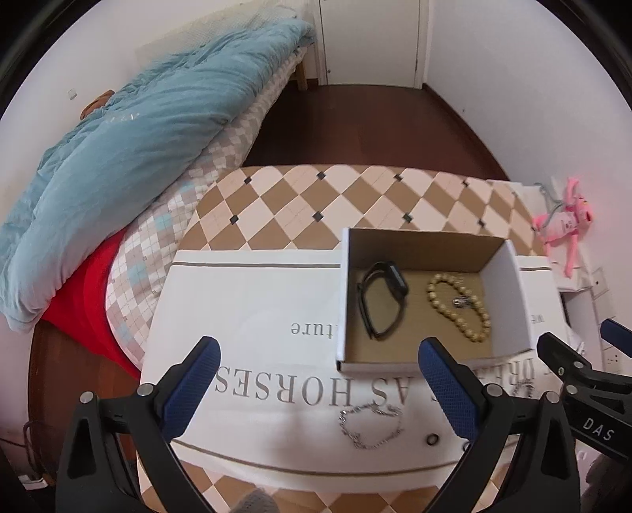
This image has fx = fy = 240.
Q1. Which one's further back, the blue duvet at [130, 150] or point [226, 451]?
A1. Looks like the blue duvet at [130, 150].

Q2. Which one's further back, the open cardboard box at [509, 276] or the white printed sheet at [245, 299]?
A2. Looks like the white printed sheet.

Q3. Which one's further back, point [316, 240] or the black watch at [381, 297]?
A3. Looks like point [316, 240].

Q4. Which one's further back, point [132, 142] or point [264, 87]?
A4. Looks like point [264, 87].

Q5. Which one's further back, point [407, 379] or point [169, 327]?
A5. Looks like point [169, 327].

